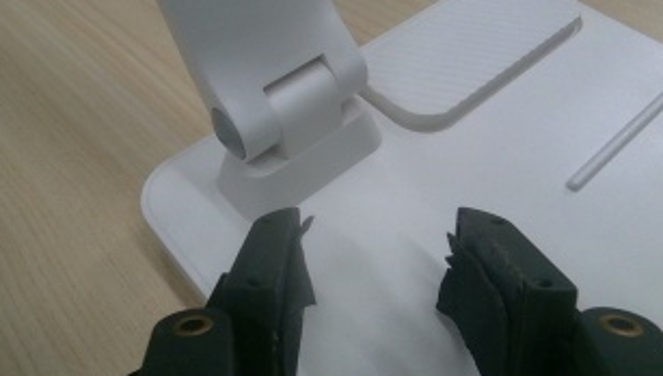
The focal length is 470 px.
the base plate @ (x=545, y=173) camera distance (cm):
13.0
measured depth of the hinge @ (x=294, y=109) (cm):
11.2
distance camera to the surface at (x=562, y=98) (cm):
14.7
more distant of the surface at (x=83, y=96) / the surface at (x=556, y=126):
surface at (x=83, y=96)
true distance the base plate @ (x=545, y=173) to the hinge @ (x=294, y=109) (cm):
7.2
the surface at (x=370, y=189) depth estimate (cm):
12.8
